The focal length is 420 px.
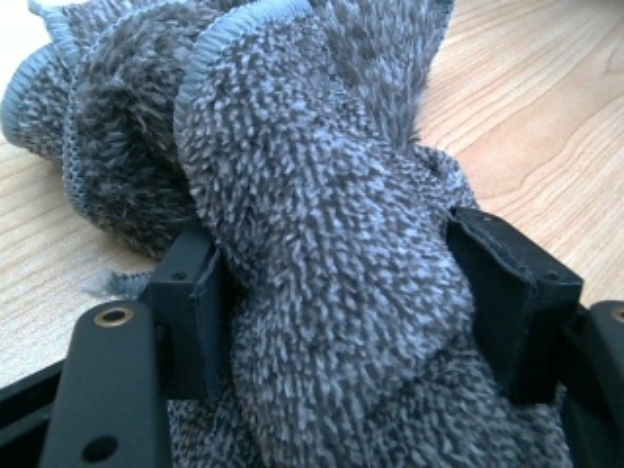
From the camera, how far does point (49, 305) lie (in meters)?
0.099

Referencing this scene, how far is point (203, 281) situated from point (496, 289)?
0.166ft

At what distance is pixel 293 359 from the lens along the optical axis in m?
0.067

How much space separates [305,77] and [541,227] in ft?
0.332

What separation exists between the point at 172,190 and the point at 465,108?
0.121 m

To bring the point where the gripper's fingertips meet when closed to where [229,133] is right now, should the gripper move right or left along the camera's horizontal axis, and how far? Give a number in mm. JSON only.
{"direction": "left", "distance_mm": 21}

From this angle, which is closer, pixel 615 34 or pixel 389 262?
pixel 389 262

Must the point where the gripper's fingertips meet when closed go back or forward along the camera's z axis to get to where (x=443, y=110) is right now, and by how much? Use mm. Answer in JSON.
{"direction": "forward", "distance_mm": 48}

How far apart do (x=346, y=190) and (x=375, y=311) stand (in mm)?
21

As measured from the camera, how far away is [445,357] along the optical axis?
6.9cm

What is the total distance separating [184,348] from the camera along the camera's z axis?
69mm

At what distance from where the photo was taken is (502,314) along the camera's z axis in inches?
2.88

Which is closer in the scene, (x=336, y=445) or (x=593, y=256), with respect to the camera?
(x=336, y=445)

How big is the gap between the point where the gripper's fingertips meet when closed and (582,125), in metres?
0.128

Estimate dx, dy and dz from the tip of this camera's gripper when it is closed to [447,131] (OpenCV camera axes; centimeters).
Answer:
(4.2, -4.4, 4.2)

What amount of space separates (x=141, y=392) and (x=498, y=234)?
6.8cm

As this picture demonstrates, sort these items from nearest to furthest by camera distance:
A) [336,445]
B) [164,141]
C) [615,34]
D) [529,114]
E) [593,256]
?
[336,445] < [164,141] < [593,256] < [529,114] < [615,34]

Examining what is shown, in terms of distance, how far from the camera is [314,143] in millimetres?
74

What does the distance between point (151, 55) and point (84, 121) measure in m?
0.020

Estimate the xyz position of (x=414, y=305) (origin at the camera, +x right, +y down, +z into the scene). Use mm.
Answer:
(16, 11, 68)

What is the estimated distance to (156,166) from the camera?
0.089 meters

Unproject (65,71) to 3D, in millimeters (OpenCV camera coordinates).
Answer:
(-54, -35, 89)

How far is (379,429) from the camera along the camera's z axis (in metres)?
0.064

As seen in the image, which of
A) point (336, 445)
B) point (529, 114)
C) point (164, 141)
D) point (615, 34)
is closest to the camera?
point (336, 445)

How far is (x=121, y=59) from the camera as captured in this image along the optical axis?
8.0 cm

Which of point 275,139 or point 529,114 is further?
point 529,114

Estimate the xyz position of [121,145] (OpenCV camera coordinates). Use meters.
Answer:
(-0.039, -0.018, 0.085)
